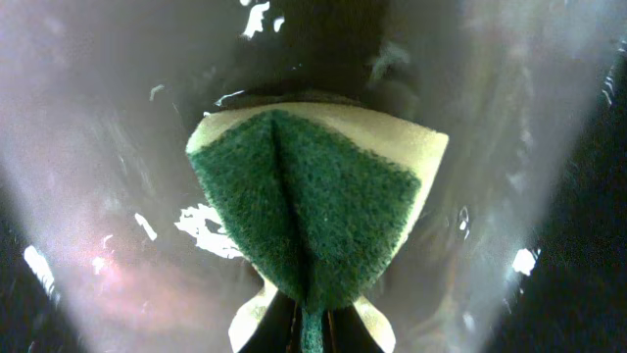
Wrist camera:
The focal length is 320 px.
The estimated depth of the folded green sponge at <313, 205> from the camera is 7.6 centimetres.
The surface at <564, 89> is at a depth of 8.3 centimetres.
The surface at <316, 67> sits 8.2 centimetres from the camera.
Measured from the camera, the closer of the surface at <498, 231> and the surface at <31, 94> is the surface at <31, 94>.
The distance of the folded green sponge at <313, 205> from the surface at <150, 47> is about 5.7 centimetres.
